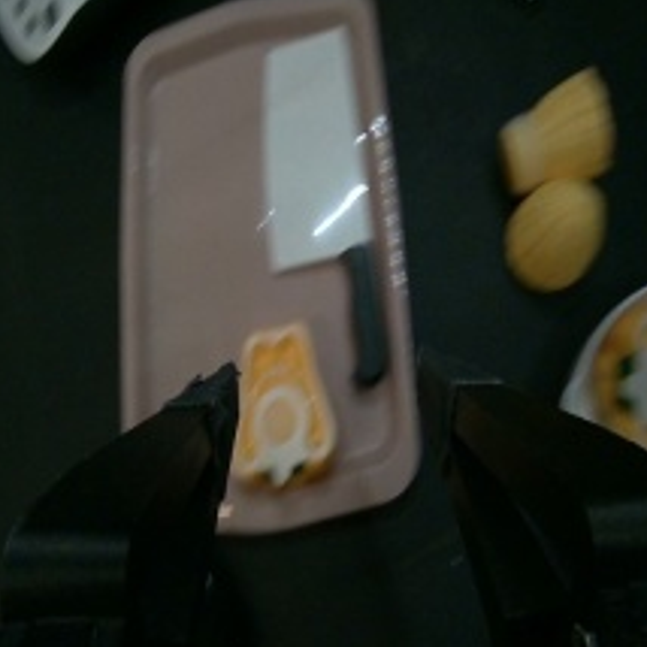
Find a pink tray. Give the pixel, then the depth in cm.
[188, 210], 28cm
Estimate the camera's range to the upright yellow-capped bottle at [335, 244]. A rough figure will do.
not in this picture
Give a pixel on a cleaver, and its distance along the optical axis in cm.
[318, 167], 27cm
